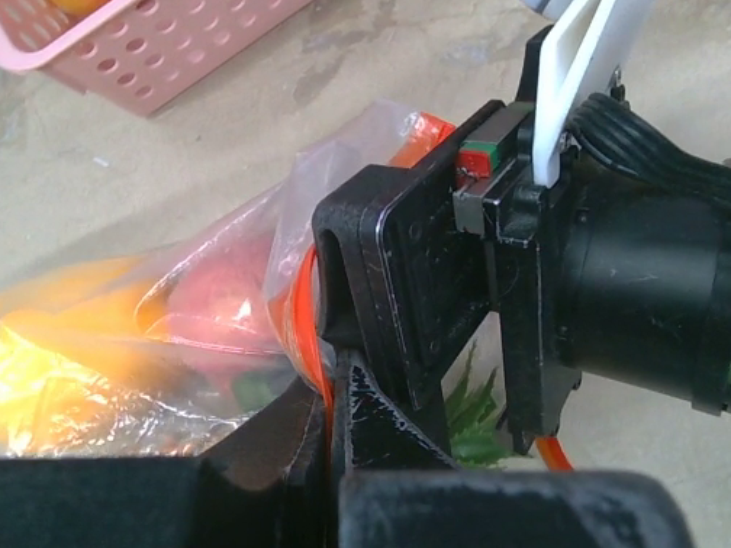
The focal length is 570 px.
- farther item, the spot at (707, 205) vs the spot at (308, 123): The spot at (308, 123).
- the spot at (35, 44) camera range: 0.22 metres.
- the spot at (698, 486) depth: 0.24 metres.
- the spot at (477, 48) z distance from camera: 0.27 metres.
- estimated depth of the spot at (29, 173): 0.29 metres.
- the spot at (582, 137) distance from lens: 0.12 metres.
